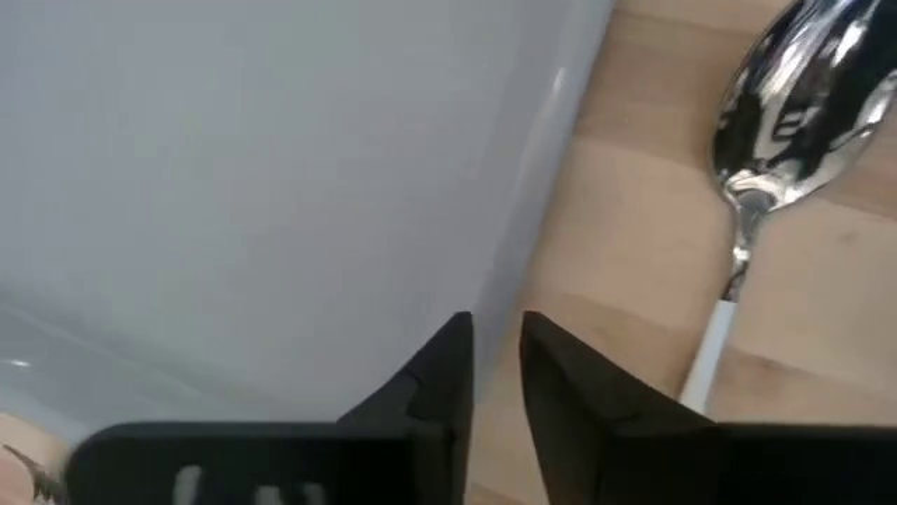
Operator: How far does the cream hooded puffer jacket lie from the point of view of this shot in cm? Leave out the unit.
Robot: not in this picture
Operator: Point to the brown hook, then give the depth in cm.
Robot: no brown hook in view
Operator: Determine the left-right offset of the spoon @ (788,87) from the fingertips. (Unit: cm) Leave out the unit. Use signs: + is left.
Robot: -7.4
